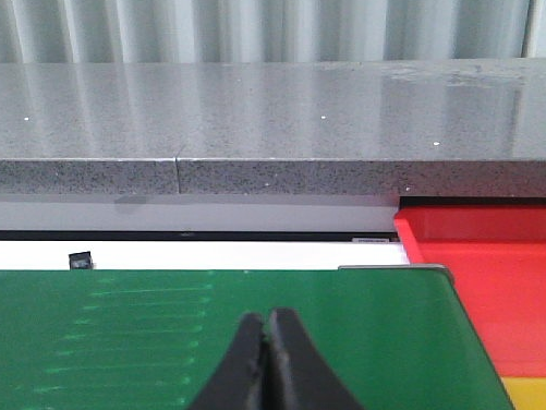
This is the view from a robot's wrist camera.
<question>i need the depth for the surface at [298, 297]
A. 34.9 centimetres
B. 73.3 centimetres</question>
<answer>A.</answer>
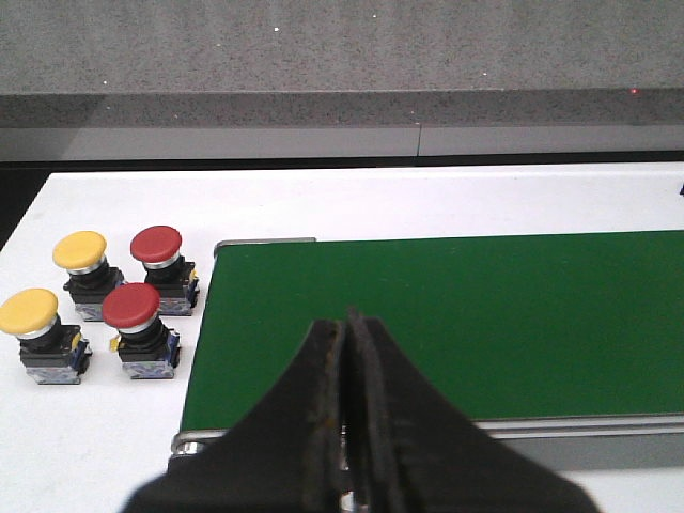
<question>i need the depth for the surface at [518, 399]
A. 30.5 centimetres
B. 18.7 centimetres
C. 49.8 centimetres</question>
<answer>A.</answer>
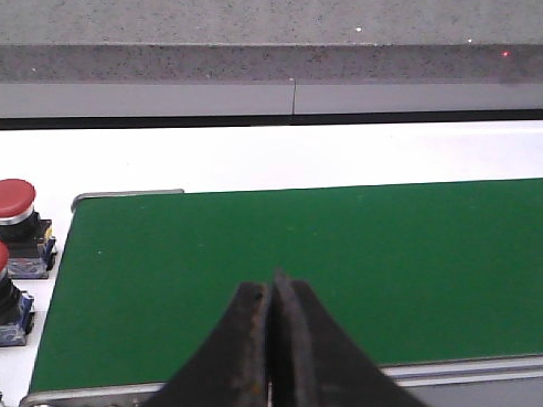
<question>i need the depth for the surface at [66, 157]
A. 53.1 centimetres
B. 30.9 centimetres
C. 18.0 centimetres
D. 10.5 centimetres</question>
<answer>A.</answer>
